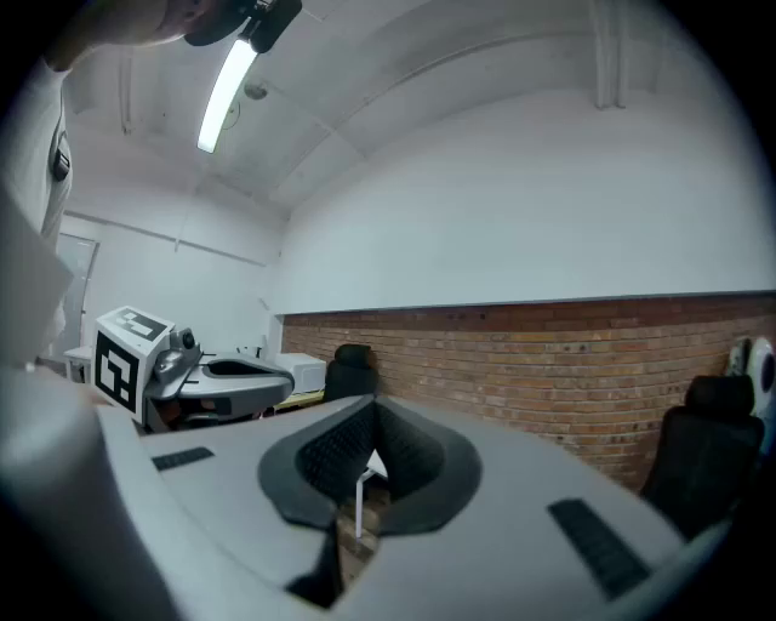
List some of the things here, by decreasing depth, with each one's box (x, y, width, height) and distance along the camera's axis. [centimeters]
1. white box: [274, 353, 52, 41]; 129.1 cm
2. black office chair: [324, 344, 54, 59]; 125.9 cm

